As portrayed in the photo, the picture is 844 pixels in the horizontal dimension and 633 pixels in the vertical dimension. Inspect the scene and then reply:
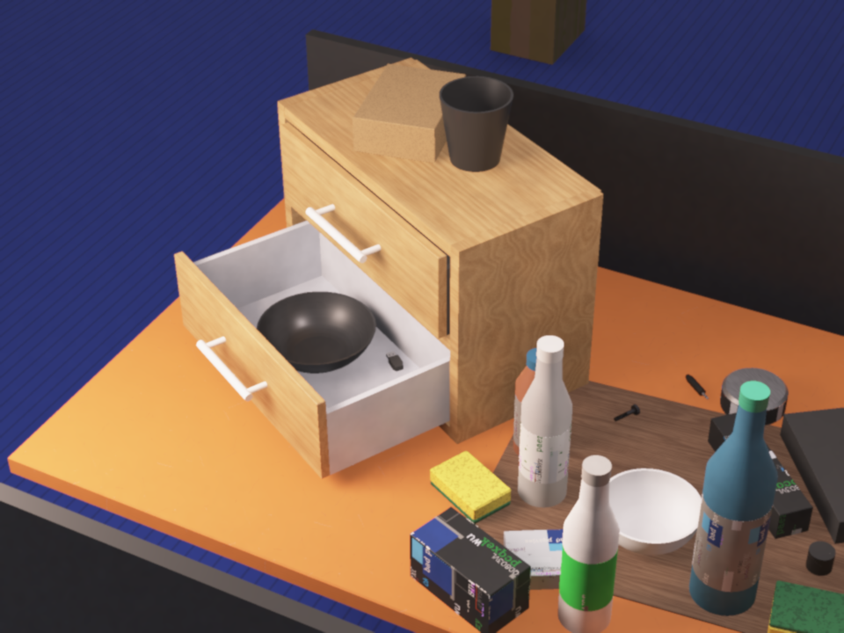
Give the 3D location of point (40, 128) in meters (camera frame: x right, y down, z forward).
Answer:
(-1.096, -0.540, 4.442)

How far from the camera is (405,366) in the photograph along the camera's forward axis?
206.3 cm

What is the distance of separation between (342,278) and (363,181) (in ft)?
0.874

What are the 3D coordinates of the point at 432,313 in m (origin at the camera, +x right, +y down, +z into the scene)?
(0.012, -0.004, 1.872)

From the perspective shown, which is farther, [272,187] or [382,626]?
[272,187]

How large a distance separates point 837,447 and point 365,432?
0.582 meters

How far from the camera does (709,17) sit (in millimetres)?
4968

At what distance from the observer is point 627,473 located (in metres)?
1.854

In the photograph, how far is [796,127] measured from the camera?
173.91 inches

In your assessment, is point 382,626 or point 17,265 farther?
point 17,265

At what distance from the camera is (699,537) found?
1706 mm

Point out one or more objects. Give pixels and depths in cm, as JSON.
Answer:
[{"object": "sponge", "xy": [470, 487], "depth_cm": 186.9}, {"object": "plug", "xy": [395, 361], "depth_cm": 205.4}]

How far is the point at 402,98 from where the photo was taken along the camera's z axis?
6.458 feet

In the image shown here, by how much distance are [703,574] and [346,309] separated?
645mm

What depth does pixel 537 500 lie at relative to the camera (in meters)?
1.872

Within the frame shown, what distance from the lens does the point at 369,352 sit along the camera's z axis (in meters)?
2.085

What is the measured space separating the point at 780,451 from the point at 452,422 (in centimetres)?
41.7

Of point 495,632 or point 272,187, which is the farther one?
point 272,187
